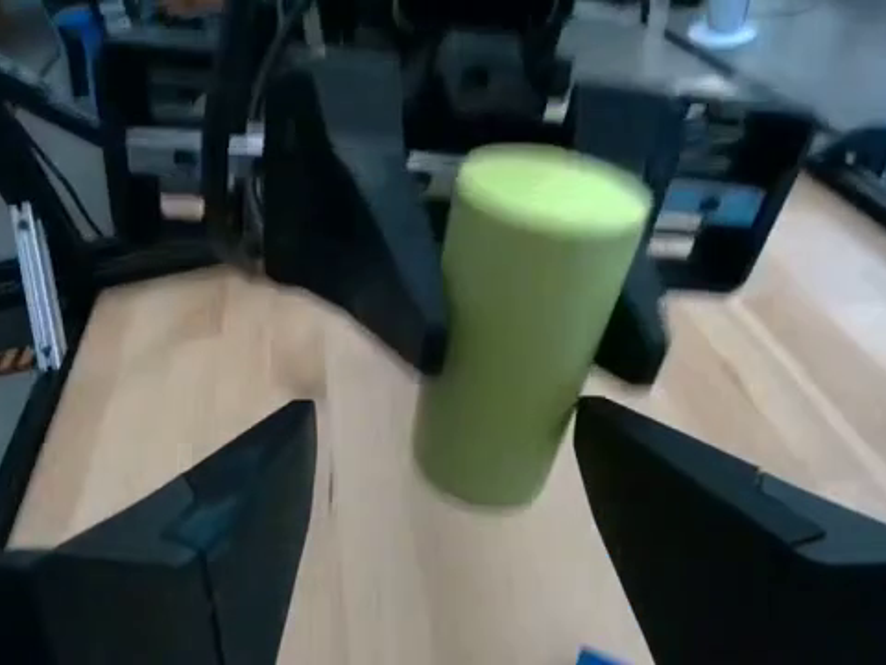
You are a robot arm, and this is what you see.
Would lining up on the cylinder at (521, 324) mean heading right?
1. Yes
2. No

1.

